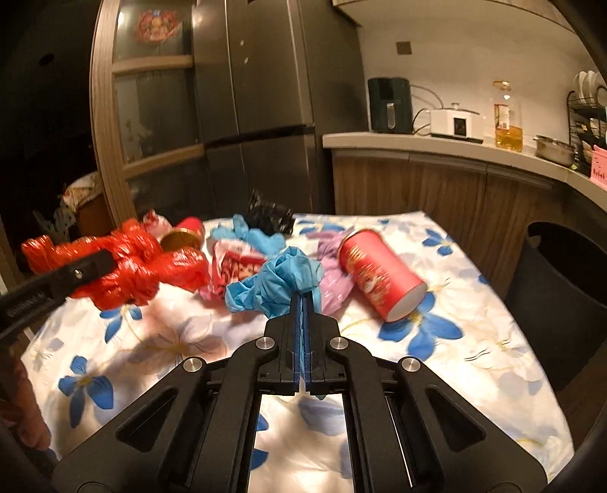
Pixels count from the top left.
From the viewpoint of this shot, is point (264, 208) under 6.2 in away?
no
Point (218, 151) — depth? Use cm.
109.0 cm
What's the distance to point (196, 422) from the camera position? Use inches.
2.0 in
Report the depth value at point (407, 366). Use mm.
67 mm
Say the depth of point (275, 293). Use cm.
12.8 cm
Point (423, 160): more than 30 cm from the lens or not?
yes
